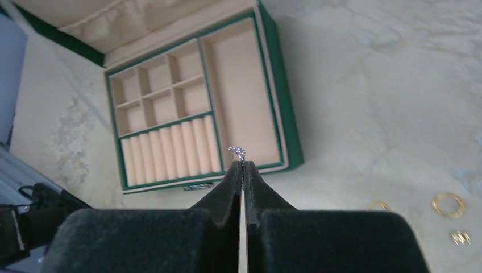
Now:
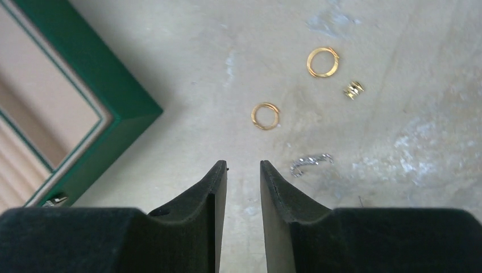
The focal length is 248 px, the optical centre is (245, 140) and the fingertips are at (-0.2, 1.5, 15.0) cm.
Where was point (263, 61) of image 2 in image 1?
[400, 176]
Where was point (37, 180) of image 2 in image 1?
[206, 169]
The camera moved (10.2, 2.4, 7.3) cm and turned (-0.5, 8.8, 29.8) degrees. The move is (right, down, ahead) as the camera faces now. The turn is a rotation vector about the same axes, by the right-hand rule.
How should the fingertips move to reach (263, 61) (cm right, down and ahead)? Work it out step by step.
Same point in image 1: (400, 176)
Lens distortion: small
Without the rotation = (400, 176) rotated by (0.5, -8.8, -29.8) degrees = (350, 105)
Disparity in x = 350 − 263 = 87 px
Pixels from centre = 350 − 245 = 105 px
Depth = (focal length × move right − pixels from centre × move ahead) / disparity = (248 × 10.2 − 105 × 7.3) / 87 = (2529.6 − 766.5) / 87 = 1763.1 / 87 = 20.3 cm
Right of the camera = (x − centre x) × depth / focal length = (263 − 245) × 20.3 / 248 = 1.5 cm
Down from the camera = (y − centre y) × depth / focal length = (61 − 140) × 20.3 / 248 = -6.5 cm
From the fingertips = (right, down, depth) − fingertips = (1.5, -6.5, 20.3) − (-0.2, 1.5, 15.0) = (1.7, -8.0, 5.3) cm
If I closed now, would that point be between the fingertips? no
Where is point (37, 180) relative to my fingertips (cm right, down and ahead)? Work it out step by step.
Same point in image 1: (206, 169)
Lens distortion: small
Without the rotation = (206, 169) rotated by (0.5, -8.8, -29.8) degrees = (187, 194)
Disparity in x = 187 − 37 = 150 px
Pixels from centre = 187 − 245 = -58 px
Depth = (focal length × move right − pixels from centre × move ahead) / disparity = (248 × 10.2 − (-58) × 7.3) / 150 = (2529.6 − (-423.4)) / 150 = 2953 / 150 = 19.7 cm
Right of the camera ≈ -16.8 cm
Down from the camera ≈ 3.2 cm
From the fingertips = (right, down, depth) − fingertips = (-16.8, 3.2, 19.7) − (-0.2, 1.5, 15.0) = (-16.6, 1.7, 4.7) cm
If I closed now, would that point be between the fingertips? no
